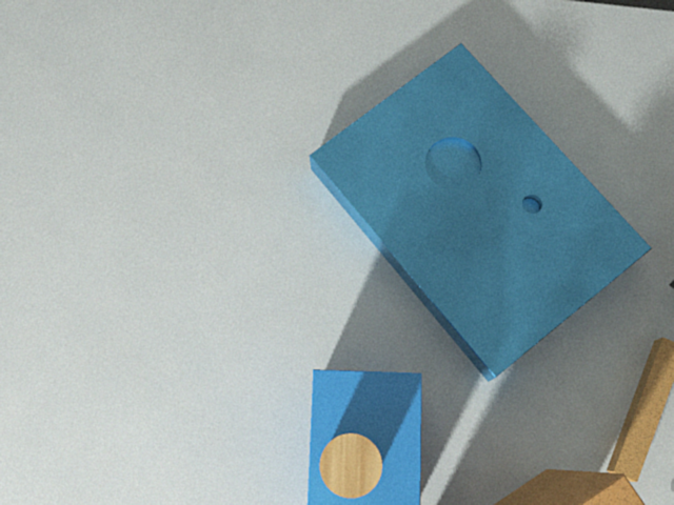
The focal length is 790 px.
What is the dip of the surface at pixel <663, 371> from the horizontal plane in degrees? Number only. 0
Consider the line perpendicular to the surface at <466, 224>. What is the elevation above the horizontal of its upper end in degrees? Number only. 90
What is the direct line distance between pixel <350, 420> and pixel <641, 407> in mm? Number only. 173
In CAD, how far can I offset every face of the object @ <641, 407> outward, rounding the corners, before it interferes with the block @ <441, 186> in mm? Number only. 42
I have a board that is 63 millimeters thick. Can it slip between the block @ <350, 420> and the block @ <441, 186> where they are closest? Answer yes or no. No
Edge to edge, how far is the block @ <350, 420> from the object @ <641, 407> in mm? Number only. 110
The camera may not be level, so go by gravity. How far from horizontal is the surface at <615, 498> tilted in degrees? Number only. 0
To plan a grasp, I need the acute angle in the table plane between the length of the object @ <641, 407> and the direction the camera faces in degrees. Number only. 28
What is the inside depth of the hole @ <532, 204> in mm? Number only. 7
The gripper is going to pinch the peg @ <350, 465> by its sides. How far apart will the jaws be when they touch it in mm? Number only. 26
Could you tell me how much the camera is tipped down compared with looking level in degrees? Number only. 75
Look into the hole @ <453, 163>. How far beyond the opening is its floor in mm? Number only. 4
